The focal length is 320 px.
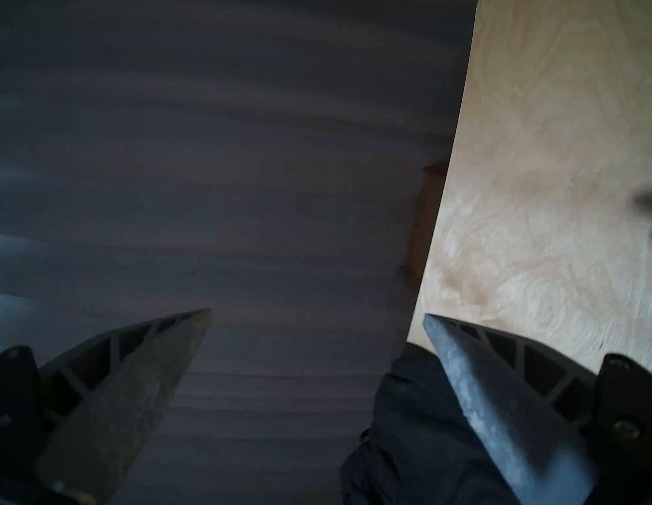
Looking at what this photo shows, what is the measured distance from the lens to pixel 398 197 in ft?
3.375

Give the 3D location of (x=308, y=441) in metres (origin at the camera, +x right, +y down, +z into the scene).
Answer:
(-0.075, 0.823, 1.361)

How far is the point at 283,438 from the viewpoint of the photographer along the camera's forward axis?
52.28 inches

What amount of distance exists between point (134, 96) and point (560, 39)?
93.6cm

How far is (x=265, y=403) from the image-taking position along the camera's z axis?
1.241 metres

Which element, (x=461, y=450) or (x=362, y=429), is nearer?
(x=461, y=450)

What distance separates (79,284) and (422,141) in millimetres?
1216

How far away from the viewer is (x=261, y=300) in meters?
1.097

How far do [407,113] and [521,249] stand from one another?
78.0cm

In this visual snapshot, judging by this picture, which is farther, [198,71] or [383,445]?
[198,71]

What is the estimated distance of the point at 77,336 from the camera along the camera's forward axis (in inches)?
40.32

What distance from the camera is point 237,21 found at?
734 mm

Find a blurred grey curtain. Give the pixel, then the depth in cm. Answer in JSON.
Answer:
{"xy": [176, 130], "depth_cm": 83.0}

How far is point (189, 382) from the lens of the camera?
3.768 ft

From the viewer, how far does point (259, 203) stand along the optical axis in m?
0.969

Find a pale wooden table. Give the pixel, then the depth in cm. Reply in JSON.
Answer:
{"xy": [581, 141], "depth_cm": 19.9}

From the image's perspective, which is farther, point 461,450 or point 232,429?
point 232,429

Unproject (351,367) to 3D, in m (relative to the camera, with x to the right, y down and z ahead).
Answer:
(0.100, 0.453, 1.257)

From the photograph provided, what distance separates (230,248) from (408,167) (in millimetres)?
625
